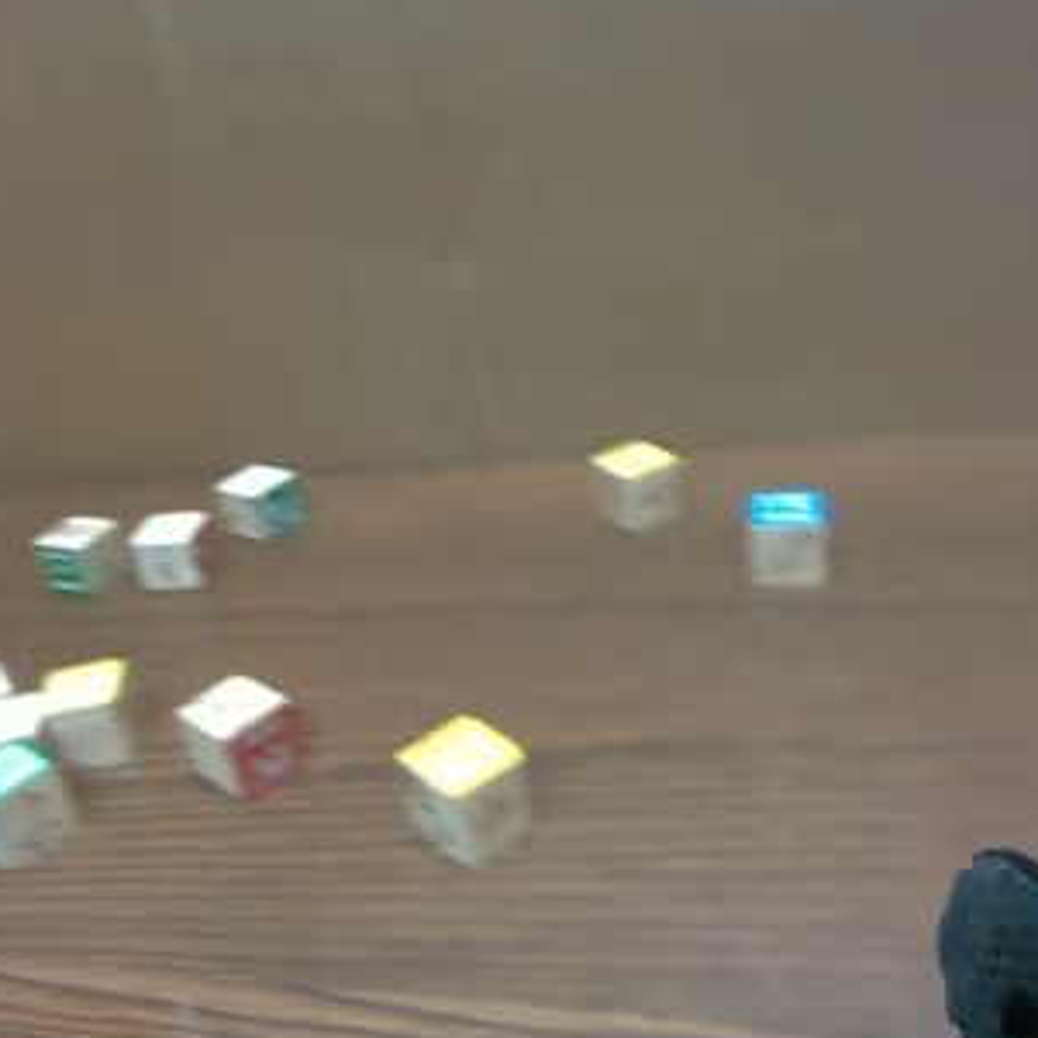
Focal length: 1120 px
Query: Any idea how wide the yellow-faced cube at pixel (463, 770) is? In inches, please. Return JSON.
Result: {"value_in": 1.7}
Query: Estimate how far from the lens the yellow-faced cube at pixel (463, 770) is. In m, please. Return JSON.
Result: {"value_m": 0.354}
